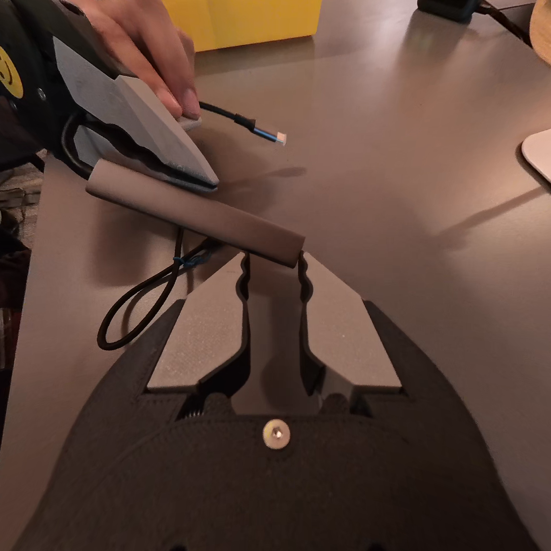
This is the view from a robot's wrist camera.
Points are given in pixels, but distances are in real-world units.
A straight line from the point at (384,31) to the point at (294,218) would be 12.9 in long.
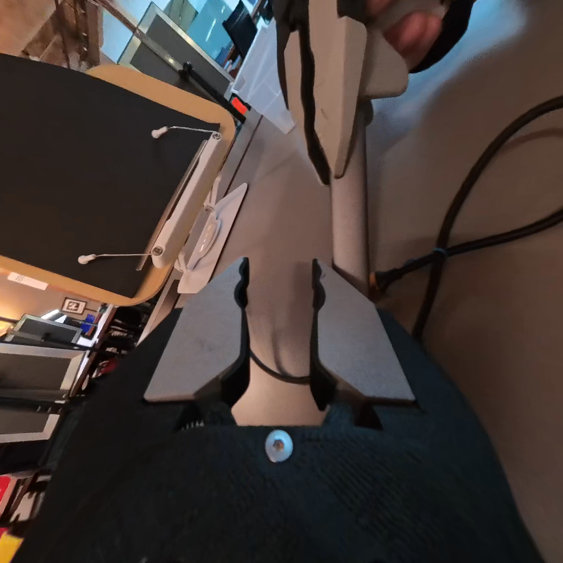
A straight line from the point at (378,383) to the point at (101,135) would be 17.8 in long.
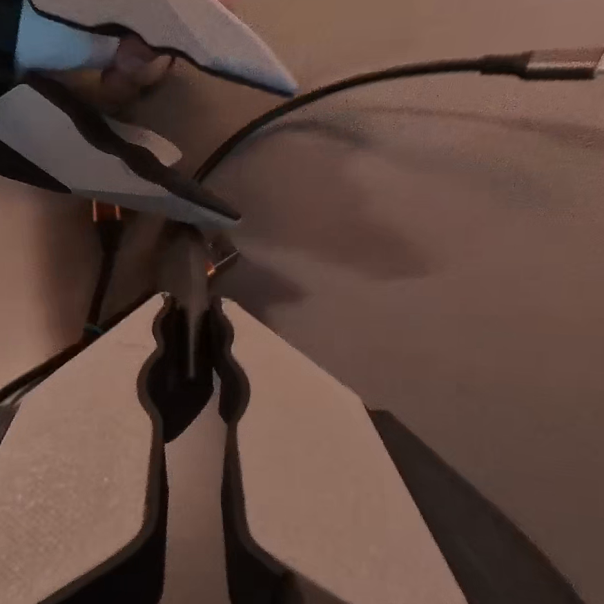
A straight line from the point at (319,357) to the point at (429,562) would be 4.9 in long.
